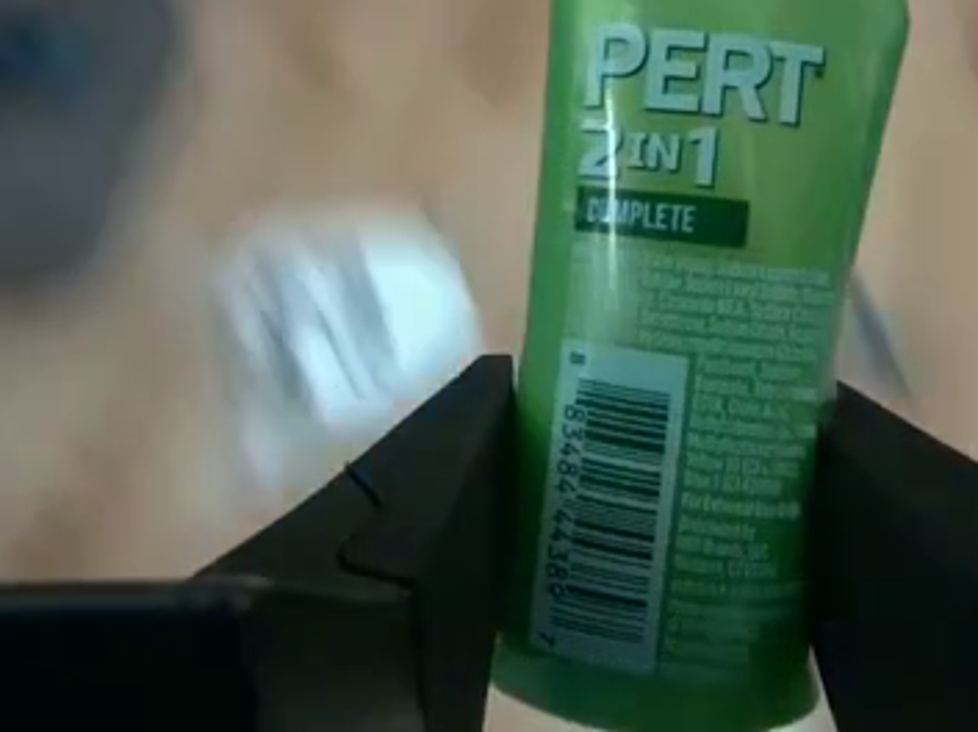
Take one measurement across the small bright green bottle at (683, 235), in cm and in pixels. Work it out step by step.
Actual size ~ 3.2 cm
Edges: (535, 221), (858, 252)
Size in the image = sqrt((858 - 535)**2 + (252 - 221)**2) = 324 px
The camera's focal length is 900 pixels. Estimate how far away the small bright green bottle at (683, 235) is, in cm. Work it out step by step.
Depth = focal length * actual size / size in the image = 900 * 3.2 / 324 = 8.9 cm
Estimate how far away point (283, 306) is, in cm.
30.8
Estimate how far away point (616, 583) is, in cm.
8.3
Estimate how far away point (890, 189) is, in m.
0.38
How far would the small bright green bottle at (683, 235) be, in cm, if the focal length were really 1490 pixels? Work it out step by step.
Depth = focal length * actual size / size in the image = 1490 * 3.2 / 324 = 14.7 cm
